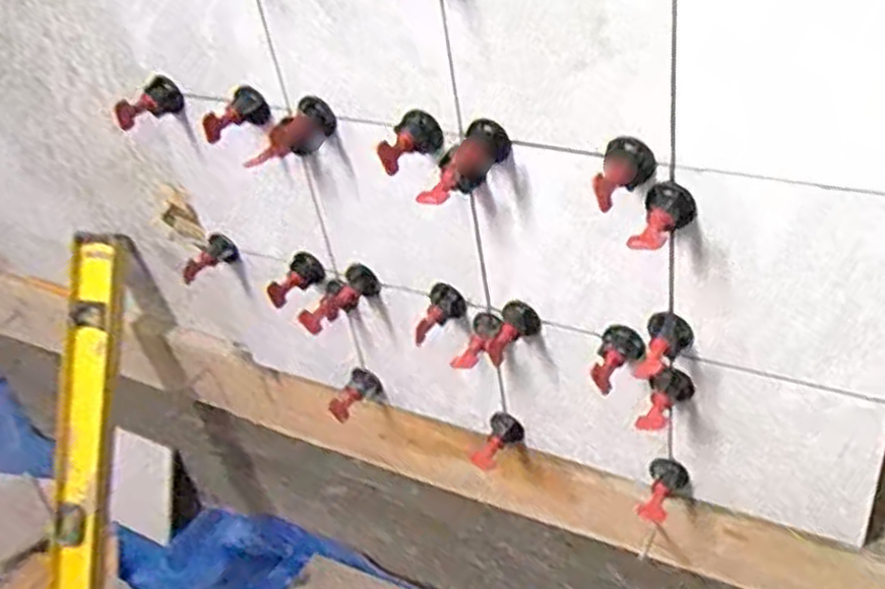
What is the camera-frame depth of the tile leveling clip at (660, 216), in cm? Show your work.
Edges: (673, 181), (646, 250)
Real size parallel to the image plane ~ 4.5 cm
Size in the image = sqrt((673 - 646)**2 + (250 - 181)**2) = 74 px
Focal length ~ 790 px
Depth = focal length * real size / size in the image = 790 * 4.5 / 74 = 48.0 cm
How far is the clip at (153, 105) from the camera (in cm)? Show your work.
Edges: (113, 116), (184, 96)
Real size parallel to the image plane ~ 5.8 cm
Size in the image = sqrt((184 - 113)**2 + (116 - 96)**2) = 74 px
Depth = focal length * real size / size in the image = 790 * 5.8 / 74 = 61.9 cm
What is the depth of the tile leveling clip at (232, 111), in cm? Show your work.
Edges: (202, 126), (269, 105)
Real size parallel to the image plane ~ 5.2 cm
Size in the image = sqrt((269 - 202)**2 + (126 - 105)**2) = 70 px
Depth = focal length * real size / size in the image = 790 * 5.2 / 70 = 58.7 cm
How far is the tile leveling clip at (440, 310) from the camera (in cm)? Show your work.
Edges: (414, 337), (467, 303)
Real size parallel to the image plane ~ 4.9 cm
Size in the image = sqrt((467 - 414)**2 + (337 - 303)**2) = 63 px
Depth = focal length * real size / size in the image = 790 * 4.9 / 63 = 61.4 cm
